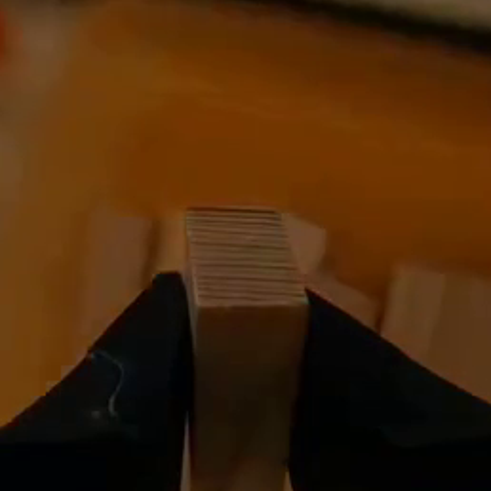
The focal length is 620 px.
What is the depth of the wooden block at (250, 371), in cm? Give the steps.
Real span ≈ 1.3 cm
Opposite edges: (195, 371), (297, 371)
Apparent span = 297 - 195 = 102 px
Distance = focal length * real span / apparent span = 620 * 1.3 / 102 = 7.9 cm
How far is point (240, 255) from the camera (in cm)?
8.5
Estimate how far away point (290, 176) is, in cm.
24.6
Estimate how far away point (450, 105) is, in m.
0.212
